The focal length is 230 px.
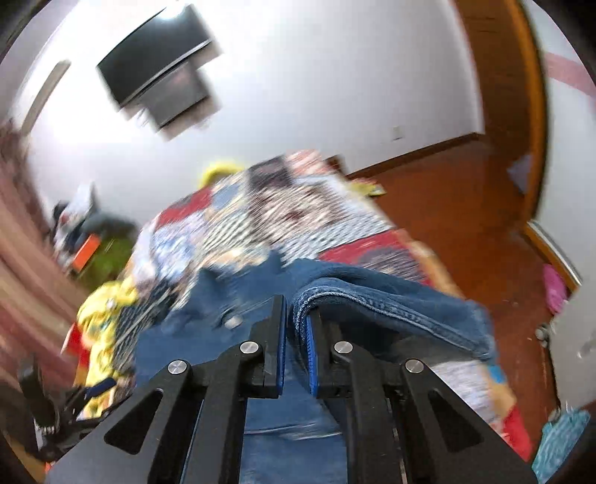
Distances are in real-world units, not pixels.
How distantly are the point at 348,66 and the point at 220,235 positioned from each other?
1291mm

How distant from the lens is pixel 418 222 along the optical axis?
1082mm

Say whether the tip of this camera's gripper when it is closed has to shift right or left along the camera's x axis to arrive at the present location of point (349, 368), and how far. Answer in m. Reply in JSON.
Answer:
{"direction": "right", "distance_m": 0.018}

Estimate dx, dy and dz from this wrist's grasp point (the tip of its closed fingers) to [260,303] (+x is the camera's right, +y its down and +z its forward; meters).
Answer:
(-0.050, 0.056, 0.234)

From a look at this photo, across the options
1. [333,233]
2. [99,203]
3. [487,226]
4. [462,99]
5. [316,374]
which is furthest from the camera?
[99,203]

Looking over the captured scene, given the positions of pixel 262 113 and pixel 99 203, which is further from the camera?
pixel 99 203

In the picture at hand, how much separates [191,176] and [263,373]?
5.256 ft

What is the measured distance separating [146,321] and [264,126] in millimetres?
1247

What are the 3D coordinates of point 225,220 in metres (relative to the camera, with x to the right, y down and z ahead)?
(-0.173, -0.068, 0.596)

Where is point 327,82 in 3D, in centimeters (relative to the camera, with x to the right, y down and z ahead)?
(22.4, -100.0, 112.5)

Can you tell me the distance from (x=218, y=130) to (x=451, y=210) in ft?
4.753

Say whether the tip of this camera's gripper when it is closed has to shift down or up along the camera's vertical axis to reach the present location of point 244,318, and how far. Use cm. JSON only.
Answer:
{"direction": "down", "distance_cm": 8.1}

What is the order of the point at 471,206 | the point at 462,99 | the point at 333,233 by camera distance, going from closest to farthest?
the point at 333,233
the point at 471,206
the point at 462,99

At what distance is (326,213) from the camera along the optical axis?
1.839 ft

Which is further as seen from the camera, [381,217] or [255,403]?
[381,217]

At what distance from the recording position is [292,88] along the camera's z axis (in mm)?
1138

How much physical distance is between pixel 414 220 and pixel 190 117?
4.747 feet

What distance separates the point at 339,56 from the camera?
39.70 inches

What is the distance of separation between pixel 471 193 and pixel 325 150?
99.4cm

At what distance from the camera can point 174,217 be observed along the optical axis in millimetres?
741

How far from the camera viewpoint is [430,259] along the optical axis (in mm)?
350

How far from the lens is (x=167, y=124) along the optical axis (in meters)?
1.141

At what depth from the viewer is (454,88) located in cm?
109.9

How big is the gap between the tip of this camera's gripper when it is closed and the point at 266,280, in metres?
0.253

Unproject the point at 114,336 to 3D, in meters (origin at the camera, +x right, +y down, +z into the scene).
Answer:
(-0.514, 0.264, 0.487)

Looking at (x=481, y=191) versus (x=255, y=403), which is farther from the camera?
(x=481, y=191)

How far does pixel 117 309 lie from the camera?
0.556 metres
